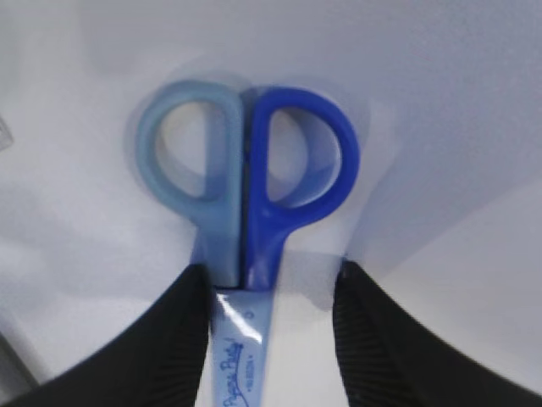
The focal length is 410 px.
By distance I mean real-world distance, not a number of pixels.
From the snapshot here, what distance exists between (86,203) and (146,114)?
0.030 meters

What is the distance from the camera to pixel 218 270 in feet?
0.365

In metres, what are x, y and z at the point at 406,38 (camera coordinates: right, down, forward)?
(0.029, -0.033, 0.092)

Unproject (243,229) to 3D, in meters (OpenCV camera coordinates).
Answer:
(-0.008, 0.011, 0.108)

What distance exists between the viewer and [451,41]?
0.092 metres

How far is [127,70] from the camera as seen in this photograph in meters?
0.094

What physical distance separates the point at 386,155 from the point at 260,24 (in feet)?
0.143

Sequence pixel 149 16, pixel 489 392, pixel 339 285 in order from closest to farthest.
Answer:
1. pixel 489 392
2. pixel 149 16
3. pixel 339 285

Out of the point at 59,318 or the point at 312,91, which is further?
the point at 59,318

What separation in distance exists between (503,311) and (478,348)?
0.052ft

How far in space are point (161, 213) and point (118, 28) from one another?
46mm

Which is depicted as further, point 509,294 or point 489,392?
point 509,294

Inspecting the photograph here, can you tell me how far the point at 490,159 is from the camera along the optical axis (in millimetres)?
104

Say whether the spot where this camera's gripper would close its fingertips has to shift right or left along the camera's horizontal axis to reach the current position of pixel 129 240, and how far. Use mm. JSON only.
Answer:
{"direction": "left", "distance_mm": 38}

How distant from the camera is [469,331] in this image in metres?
0.130

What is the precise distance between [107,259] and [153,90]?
0.167 ft

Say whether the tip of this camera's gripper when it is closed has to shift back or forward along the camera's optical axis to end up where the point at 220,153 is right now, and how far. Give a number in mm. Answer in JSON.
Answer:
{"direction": "back", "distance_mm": 18}

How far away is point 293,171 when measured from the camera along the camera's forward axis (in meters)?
0.105

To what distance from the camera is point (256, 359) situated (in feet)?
0.408

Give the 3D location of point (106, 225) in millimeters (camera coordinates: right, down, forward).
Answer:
(-45, 10, 112)

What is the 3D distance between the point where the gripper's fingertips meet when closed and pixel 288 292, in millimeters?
8

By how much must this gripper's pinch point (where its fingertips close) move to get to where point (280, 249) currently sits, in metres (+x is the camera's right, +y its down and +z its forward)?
(0.003, -0.009, -0.013)

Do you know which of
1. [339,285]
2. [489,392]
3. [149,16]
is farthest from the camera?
[339,285]

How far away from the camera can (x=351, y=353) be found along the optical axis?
3.99 inches

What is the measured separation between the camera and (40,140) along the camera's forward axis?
0.332ft

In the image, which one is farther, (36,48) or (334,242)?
(334,242)
